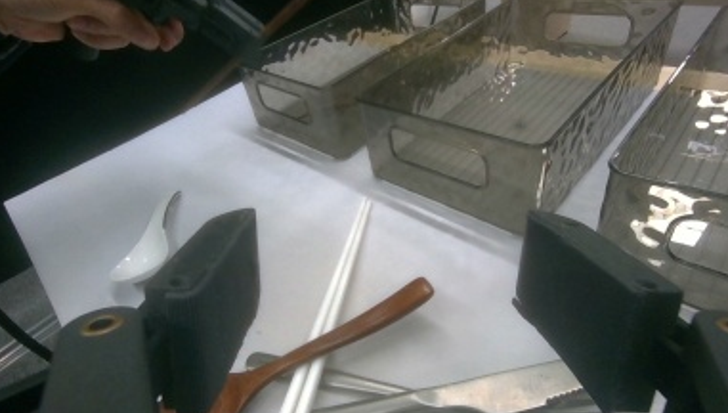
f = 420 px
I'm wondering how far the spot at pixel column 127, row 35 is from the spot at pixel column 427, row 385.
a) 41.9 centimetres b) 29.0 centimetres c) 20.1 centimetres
b
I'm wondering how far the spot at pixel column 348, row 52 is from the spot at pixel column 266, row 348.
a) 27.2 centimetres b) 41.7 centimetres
b
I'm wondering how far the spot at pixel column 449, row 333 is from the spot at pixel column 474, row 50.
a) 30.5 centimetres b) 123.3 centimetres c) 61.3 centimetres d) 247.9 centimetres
a
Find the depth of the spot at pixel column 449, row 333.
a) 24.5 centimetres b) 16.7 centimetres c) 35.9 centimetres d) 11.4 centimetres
a
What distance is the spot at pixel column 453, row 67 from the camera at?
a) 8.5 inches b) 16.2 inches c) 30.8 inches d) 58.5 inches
b
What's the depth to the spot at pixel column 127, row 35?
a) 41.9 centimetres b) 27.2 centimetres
b
